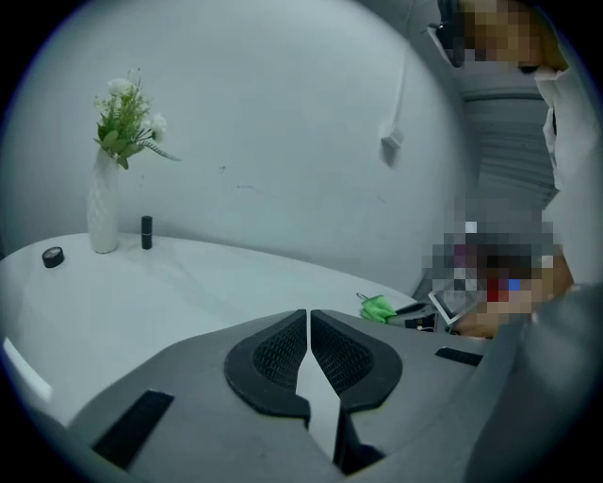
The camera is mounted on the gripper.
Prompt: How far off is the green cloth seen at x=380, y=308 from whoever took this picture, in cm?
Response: 28.2

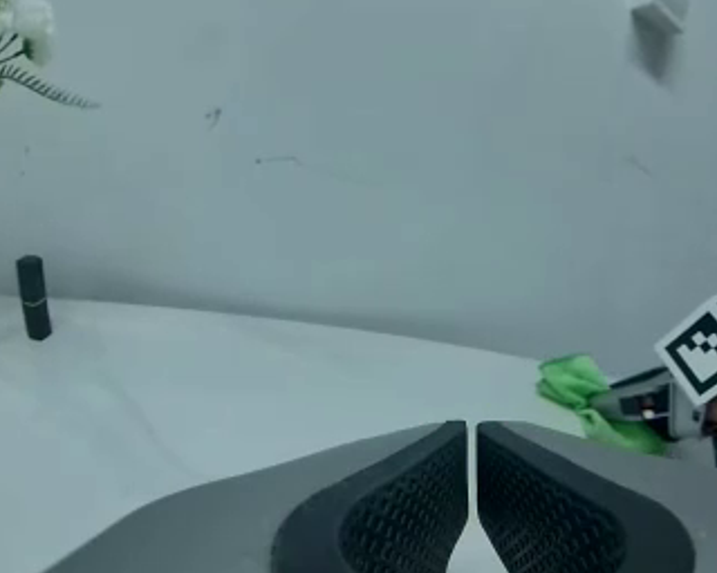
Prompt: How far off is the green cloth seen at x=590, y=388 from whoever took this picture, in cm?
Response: 30.7

